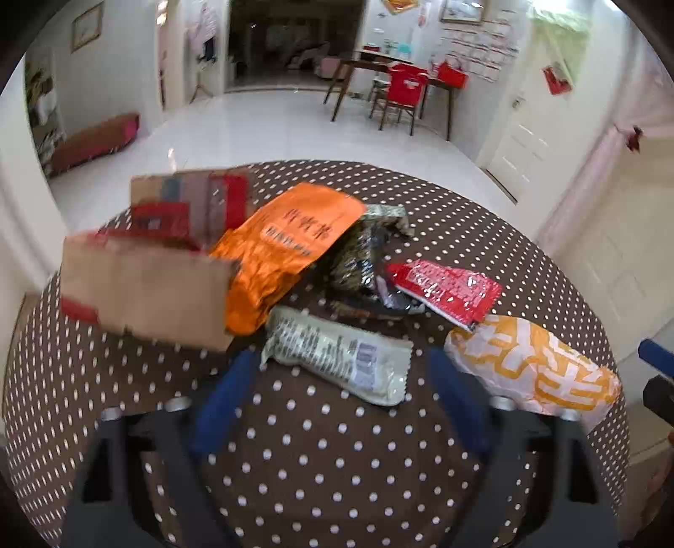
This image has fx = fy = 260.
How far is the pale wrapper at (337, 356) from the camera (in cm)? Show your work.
Physical size ≈ 7.3 cm
Opposite edges: (266, 335), (407, 377)
Size in pixels = √((407 - 266)² + (377 - 335)²) = 147 px
Distance = focal length · physical size / size in pixels = 260 · 7.3 / 147 = 12.9 cm
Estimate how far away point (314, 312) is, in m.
0.14
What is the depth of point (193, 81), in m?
2.52
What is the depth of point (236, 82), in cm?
330.7
